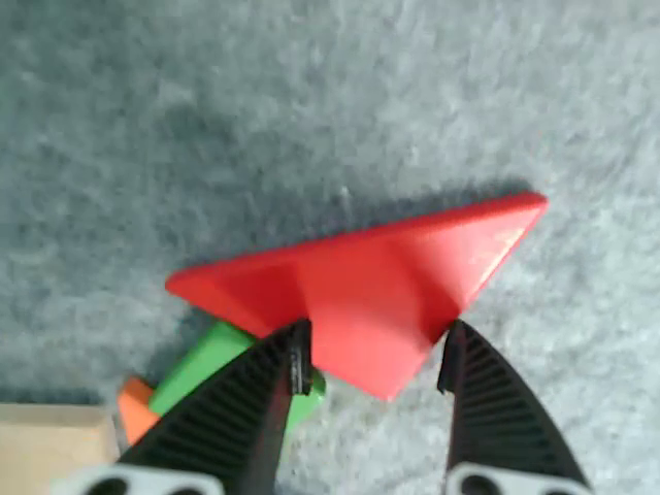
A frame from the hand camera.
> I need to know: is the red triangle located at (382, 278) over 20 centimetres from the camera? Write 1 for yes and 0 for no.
0
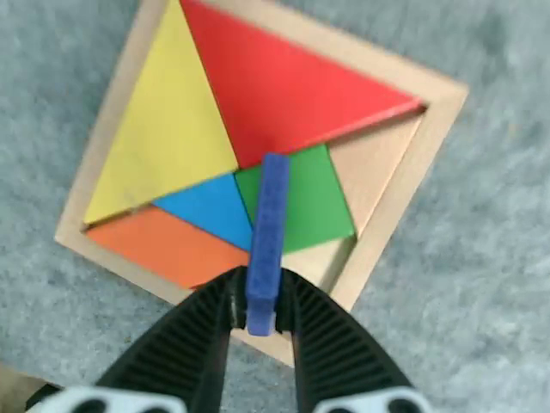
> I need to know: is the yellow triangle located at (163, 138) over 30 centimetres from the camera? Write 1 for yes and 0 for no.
0
